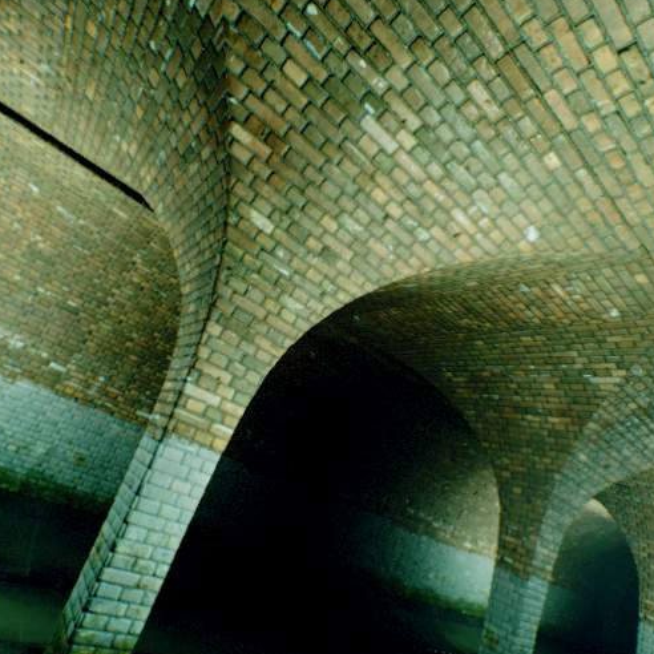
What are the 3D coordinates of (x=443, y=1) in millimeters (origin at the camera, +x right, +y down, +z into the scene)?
(586, -1648, 2324)

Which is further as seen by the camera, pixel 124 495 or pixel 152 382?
pixel 152 382

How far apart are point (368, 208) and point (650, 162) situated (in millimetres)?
1664

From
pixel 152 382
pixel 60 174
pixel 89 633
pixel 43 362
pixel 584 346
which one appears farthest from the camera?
pixel 152 382

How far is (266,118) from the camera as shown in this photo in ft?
8.94

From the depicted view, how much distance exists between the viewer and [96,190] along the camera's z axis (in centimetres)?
528

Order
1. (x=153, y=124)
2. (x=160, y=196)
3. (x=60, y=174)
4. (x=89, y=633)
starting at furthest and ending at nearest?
(x=60, y=174) > (x=160, y=196) > (x=153, y=124) > (x=89, y=633)

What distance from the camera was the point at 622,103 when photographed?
94.3 inches

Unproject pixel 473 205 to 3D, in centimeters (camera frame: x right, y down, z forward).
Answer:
(106, -87, 322)

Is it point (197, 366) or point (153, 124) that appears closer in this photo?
point (197, 366)

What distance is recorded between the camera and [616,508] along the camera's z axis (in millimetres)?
8710

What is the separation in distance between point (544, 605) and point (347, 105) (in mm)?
17548

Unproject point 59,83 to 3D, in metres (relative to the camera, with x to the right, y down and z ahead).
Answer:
(-2.44, -2.20, 3.91)

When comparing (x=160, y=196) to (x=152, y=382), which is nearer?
(x=160, y=196)

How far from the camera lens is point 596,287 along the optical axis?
395 centimetres

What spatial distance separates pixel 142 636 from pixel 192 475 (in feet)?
11.9

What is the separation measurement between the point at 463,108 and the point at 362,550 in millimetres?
9938

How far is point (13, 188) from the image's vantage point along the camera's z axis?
5.71 meters

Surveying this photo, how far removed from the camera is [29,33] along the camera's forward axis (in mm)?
3500

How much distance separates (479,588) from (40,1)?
15.3 meters

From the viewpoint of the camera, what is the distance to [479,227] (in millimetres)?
3349

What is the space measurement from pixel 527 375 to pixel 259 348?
12.3 feet

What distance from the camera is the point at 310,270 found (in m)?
3.29
